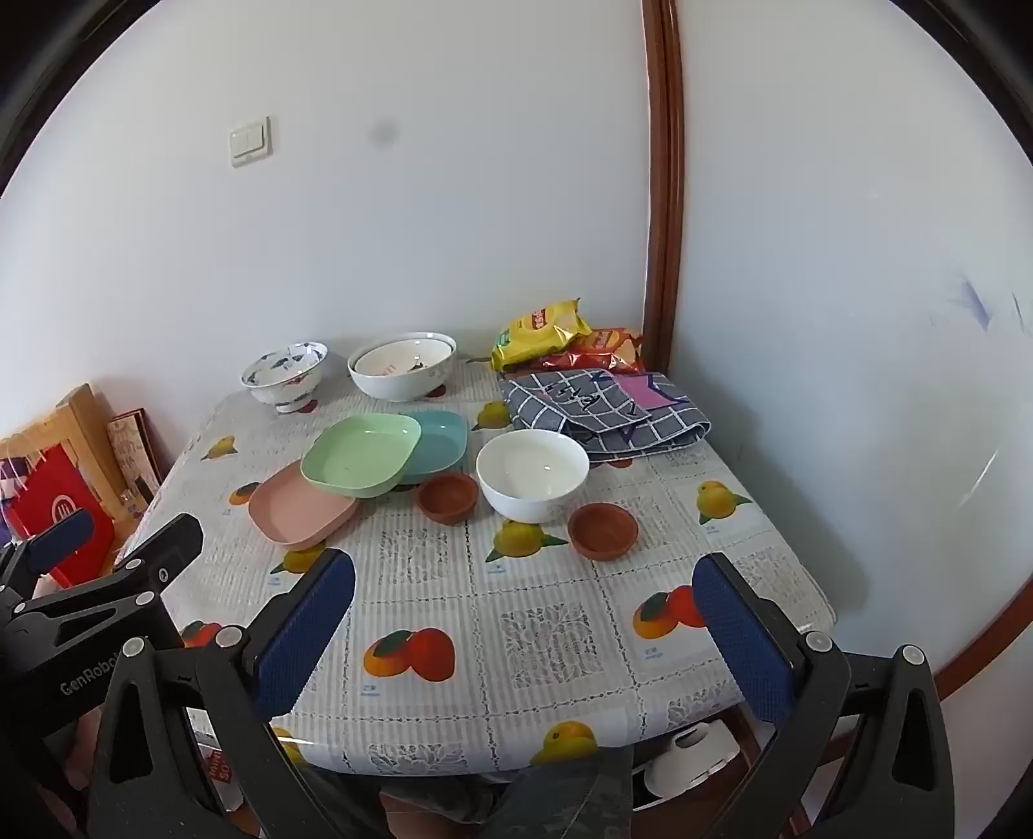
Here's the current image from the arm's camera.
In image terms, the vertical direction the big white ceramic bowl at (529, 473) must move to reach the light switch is up.
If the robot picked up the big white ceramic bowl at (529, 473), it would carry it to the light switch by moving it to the left in the frame.
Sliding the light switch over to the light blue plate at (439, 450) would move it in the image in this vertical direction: down.
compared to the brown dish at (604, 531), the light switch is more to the left in this shot.
